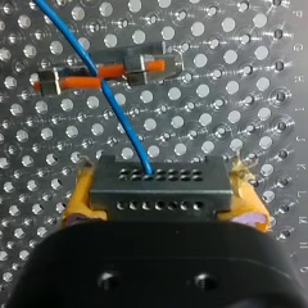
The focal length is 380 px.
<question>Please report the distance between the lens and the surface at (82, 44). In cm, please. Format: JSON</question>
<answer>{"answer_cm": 27.4}</answer>
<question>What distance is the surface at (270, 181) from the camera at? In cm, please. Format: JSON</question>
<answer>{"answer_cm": 27.6}</answer>
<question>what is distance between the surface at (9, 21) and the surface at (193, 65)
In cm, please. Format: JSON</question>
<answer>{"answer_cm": 13.5}</answer>
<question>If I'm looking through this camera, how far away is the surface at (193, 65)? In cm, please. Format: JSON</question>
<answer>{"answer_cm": 26.5}</answer>
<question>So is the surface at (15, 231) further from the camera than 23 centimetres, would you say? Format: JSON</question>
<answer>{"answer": true}</answer>
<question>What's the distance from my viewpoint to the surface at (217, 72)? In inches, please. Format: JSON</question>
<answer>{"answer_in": 10.4}</answer>
